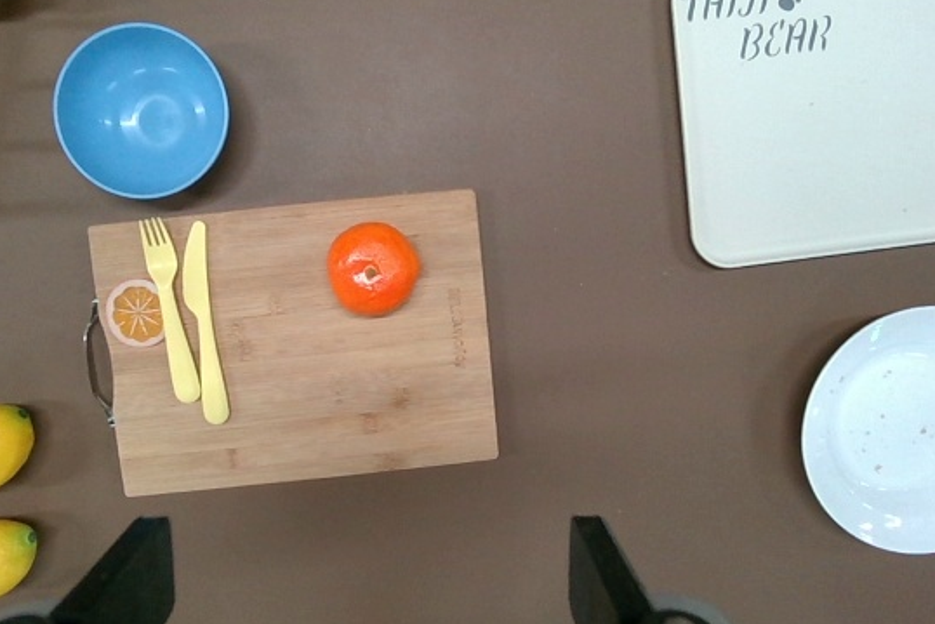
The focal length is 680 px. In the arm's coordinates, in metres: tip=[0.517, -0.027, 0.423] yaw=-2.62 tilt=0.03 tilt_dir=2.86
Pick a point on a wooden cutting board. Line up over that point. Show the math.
Wooden cutting board: at (338, 391)
Spot straight below the gripper: (393, 305)
Gap right in the picture: about -0.050 m
Gap up in the picture: about -0.082 m
Picture right, in the arm's axes = (cos(yaw), sin(yaw)) = (cos(-2.62), sin(-2.62)) = (-0.867, -0.498)
Picture up, in the arm's axes = (-sin(yaw), cos(yaw)) = (0.498, -0.867)
Move = gap right * picture right + gap up * picture up = -0.050 * (-0.867, -0.498) + (-0.082) * (0.498, -0.867) = (0.003, 0.096) m
New position = tip + move = (0.517, -0.027) + (0.003, 0.096) = (0.520, 0.069) m
Length of the move = sqrt(0.003^2 + 0.096^2) = 0.096 m
Lined up before the move (within 0.02 m)? 0.096 >= 0.02, so no
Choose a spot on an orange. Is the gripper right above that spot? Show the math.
Orange: at (372, 265)
Spot straight below the gripper: (393, 305)
Gap right in the picture: about -0.015 m
Gap up in the picture: about 0.033 m
Picture right, in the arm's axes = (cos(yaw), sin(yaw)) = (cos(-2.62), sin(-2.62)) = (-0.867, -0.498)
Picture up, in the arm's axes = (-sin(yaw), cos(yaw)) = (0.498, -0.867)
Move = gap right * picture right + gap up * picture up = -0.015 * (-0.867, -0.498) + 0.033 * (0.498, -0.867) = (0.029, -0.021) m
New position = tip + move = (0.517, -0.027) + (0.029, -0.021) = (0.546, -0.048) m
Length of the move = sqrt(0.029^2 + (-0.021)^2) = 0.036 m
Lined up (within 0.02 m)? 0.036 >= 0.02, so no
